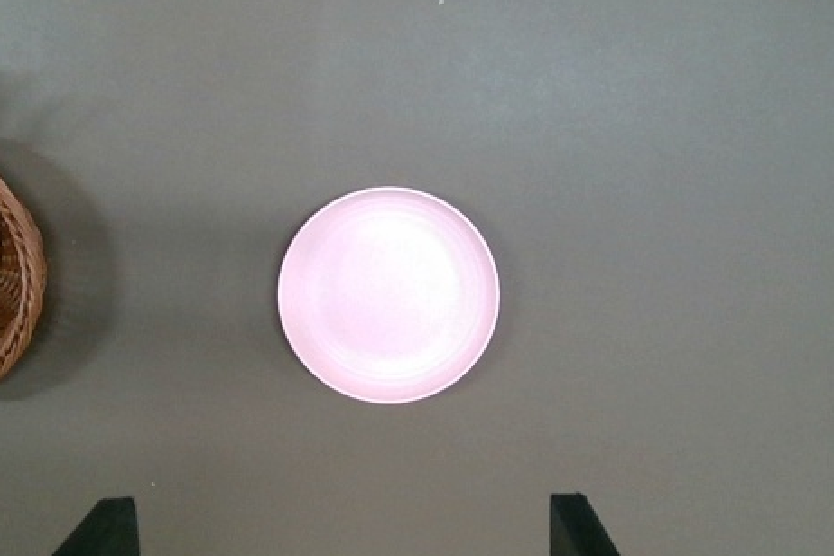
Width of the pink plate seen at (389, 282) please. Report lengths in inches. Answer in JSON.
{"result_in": 7.8}
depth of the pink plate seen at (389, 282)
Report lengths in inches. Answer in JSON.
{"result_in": 25.1}
